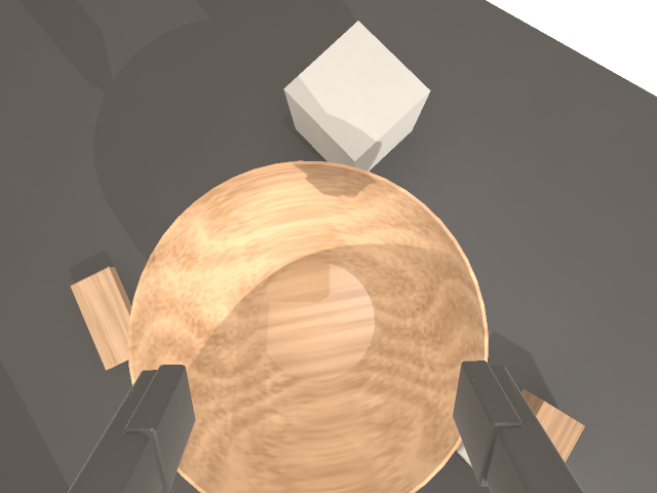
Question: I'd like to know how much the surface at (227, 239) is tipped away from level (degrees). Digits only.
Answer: 60

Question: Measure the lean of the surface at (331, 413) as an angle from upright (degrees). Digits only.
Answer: 40

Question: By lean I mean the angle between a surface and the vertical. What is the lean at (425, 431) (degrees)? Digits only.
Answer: 20

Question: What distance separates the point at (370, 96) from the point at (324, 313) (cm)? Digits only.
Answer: 13

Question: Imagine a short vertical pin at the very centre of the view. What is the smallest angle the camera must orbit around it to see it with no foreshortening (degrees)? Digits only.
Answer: 85

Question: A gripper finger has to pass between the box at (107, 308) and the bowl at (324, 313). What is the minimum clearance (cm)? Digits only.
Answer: 5

